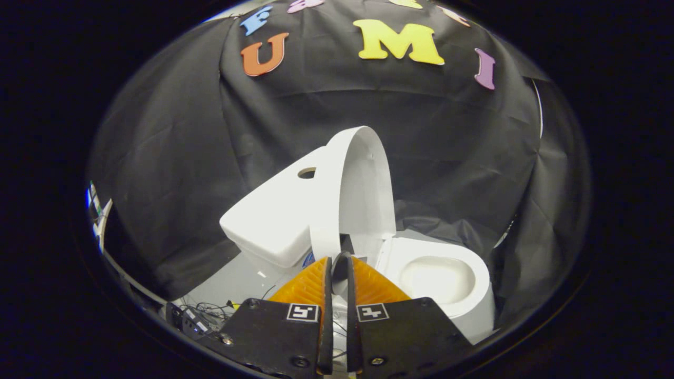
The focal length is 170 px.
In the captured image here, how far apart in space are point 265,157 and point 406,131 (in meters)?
0.925

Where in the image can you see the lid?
(363, 189)

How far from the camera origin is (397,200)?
107.0 cm

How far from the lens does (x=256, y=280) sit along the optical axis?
80.6 centimetres

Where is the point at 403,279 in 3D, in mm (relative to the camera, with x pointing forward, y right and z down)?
(457, 200, 327)

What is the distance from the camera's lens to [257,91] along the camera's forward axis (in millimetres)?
788

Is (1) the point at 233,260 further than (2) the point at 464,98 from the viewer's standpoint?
Yes

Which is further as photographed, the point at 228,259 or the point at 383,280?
the point at 228,259

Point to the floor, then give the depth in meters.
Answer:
[231,287], 0.729 meters

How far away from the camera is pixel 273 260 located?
0.181 metres

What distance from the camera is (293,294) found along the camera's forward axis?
0.086m

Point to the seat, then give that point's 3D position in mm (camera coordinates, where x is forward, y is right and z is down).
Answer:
(437,258), at (476, 330, 263)

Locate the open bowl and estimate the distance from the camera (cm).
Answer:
(434, 279), 47.4 cm

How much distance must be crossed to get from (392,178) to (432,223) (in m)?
0.474

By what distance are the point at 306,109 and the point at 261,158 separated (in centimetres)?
52.0

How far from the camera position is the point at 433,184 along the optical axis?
36.47 inches

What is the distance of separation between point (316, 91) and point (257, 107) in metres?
0.412

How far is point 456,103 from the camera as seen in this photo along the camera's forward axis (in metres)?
0.594

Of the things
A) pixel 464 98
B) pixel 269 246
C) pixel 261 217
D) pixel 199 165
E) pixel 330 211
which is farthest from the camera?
pixel 199 165

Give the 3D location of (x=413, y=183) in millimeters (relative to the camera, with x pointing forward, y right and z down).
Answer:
(968, 436, -59)

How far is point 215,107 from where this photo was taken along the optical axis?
745 mm

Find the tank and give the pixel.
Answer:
(274, 216)
